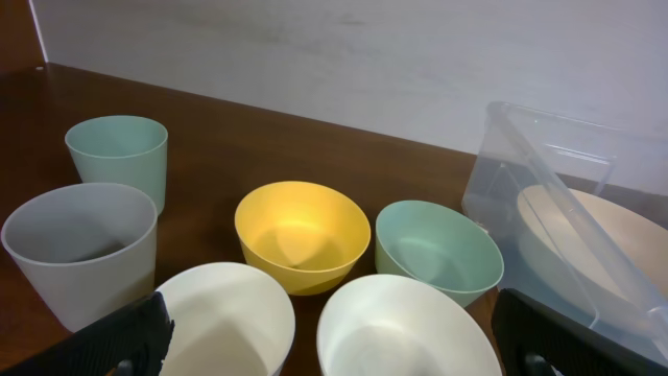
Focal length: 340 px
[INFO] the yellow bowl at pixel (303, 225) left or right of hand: left
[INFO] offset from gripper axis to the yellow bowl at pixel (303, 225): 3.4 cm to the left; 12.0 cm down
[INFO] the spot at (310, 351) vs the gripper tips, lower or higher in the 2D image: lower
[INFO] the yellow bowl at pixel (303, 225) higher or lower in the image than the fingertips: higher
